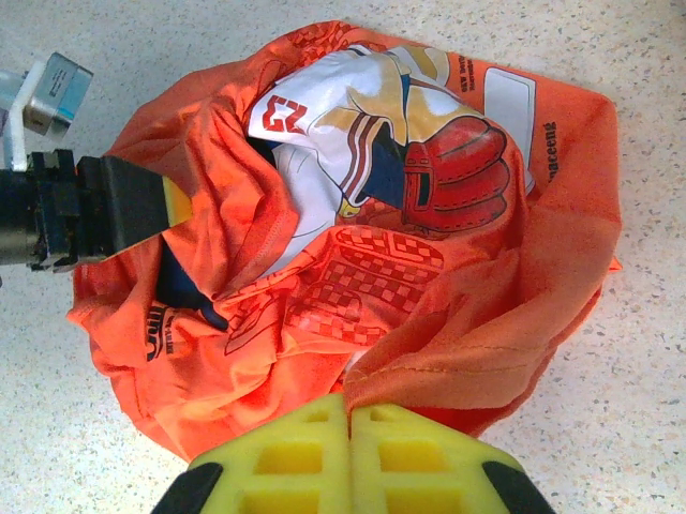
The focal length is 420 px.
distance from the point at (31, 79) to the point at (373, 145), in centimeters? 20.7cm
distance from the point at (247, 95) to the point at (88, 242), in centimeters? 14.9cm
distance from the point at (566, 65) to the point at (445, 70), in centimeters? 7.5cm
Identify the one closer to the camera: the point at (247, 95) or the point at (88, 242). The point at (88, 242)
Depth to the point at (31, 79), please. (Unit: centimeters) 24.4cm
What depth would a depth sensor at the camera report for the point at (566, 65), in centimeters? 26.4cm
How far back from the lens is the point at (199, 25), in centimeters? 40.0cm
